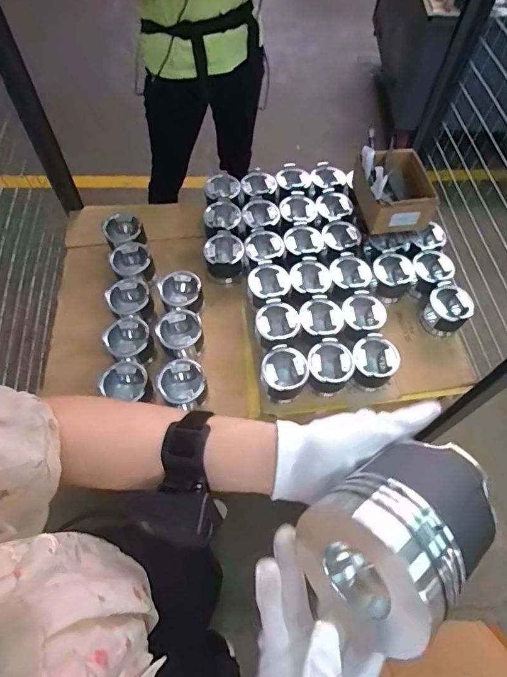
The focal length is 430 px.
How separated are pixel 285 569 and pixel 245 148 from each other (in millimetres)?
1347

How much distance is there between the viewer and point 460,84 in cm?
97.9

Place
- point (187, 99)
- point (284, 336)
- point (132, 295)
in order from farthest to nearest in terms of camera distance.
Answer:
1. point (187, 99)
2. point (132, 295)
3. point (284, 336)

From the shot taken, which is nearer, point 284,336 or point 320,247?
point 284,336

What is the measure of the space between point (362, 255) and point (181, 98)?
0.683 m

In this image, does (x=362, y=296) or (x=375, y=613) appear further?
(x=362, y=296)

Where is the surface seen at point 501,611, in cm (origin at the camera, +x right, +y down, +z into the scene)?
(75.2, 82.7, 128.9)

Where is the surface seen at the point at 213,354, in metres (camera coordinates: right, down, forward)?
(-0.098, 0.039, 1.057)

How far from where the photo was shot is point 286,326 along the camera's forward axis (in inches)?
38.41

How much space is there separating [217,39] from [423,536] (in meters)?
1.202

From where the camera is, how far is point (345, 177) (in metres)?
1.191

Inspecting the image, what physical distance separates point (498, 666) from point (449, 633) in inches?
5.82

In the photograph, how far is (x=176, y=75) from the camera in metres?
1.131

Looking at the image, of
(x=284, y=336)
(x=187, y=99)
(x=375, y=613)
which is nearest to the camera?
(x=375, y=613)

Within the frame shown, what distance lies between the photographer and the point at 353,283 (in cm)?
100.0

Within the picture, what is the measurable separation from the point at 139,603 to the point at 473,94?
3.663 ft

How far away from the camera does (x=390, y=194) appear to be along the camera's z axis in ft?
3.580

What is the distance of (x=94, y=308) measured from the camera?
1.126 metres

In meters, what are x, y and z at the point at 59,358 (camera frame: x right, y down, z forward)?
(-0.450, 0.047, 0.997)

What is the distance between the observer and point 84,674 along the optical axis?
226mm

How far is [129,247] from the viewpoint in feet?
3.493

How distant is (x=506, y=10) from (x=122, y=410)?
2.193 meters

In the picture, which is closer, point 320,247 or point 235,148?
point 320,247
